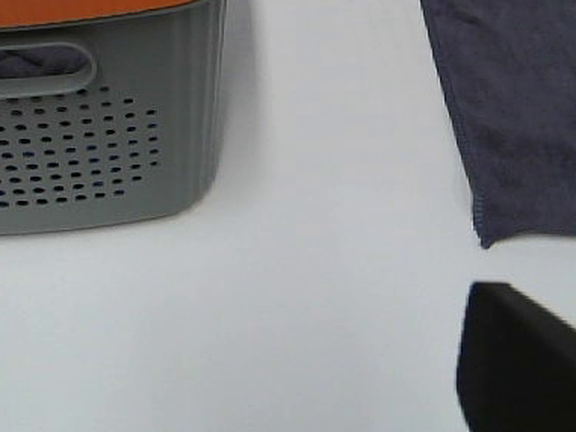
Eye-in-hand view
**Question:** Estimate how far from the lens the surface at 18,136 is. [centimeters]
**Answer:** Roughly 34.5 cm.

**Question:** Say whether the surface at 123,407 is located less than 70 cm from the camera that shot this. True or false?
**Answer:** True.

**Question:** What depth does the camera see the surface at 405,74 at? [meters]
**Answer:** Roughly 0.531 m.

